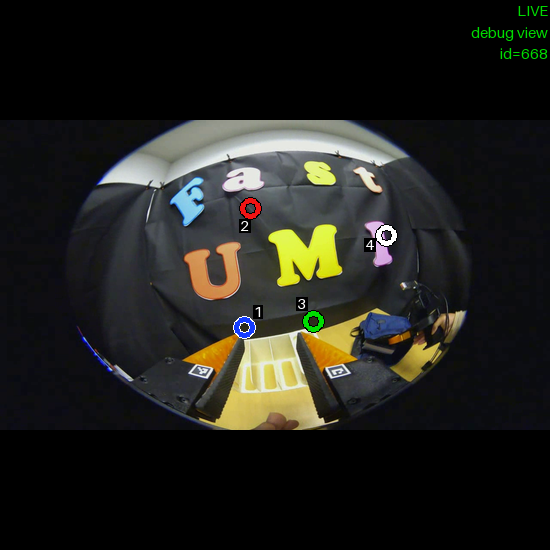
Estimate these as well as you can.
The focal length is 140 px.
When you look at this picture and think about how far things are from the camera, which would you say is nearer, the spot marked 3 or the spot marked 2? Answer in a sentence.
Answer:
The spot marked 2 is nearer the lens.
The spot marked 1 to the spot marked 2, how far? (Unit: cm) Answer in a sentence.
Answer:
It comes to 62.2 cm.
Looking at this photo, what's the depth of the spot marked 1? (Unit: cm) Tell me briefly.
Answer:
Looks like 61.5 cm.
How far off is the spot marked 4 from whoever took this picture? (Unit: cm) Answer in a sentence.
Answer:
The spot marked 4 sits about 58.0 cm away.
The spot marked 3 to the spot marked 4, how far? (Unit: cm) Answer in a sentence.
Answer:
The distance is about 70.8 cm.
